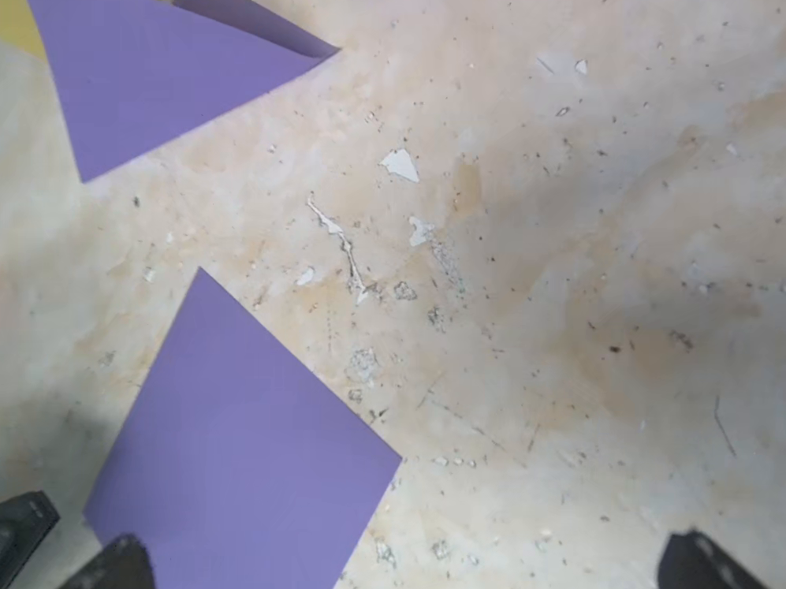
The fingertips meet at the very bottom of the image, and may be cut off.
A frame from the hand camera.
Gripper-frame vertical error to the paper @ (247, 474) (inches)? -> The gripper should go 3.9 in down.
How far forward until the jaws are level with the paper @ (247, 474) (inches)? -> That'd be 4.3 in.
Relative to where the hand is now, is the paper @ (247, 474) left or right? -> That's left.
